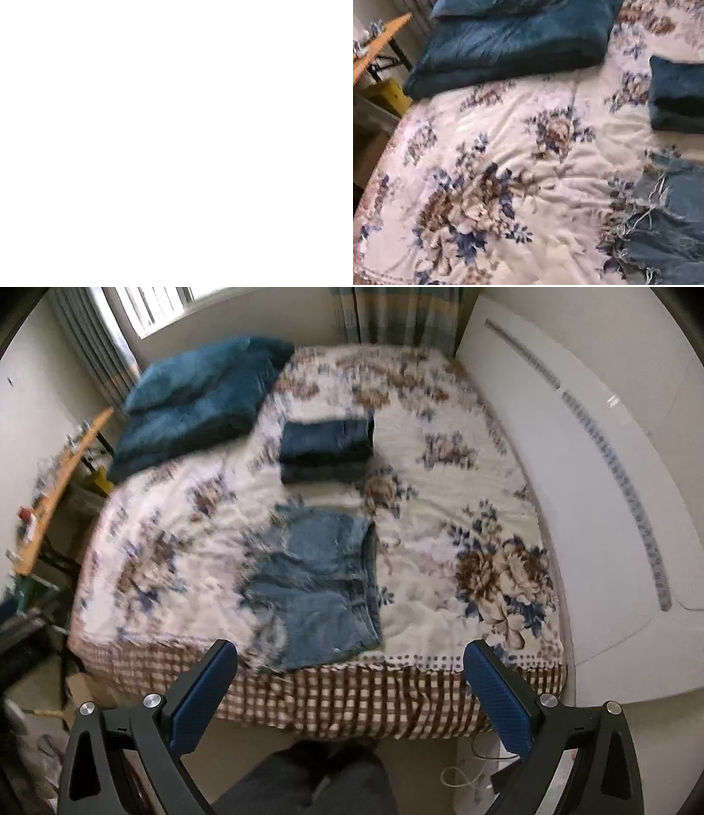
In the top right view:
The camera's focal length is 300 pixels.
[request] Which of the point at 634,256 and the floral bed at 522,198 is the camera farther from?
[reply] the floral bed at 522,198
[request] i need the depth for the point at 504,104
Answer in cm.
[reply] 98.2 cm
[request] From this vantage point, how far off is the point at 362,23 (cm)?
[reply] 186.5 cm
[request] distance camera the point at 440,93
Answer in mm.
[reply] 1174 mm
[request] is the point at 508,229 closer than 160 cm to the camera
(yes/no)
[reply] yes
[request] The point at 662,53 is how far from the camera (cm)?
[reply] 93.9 cm
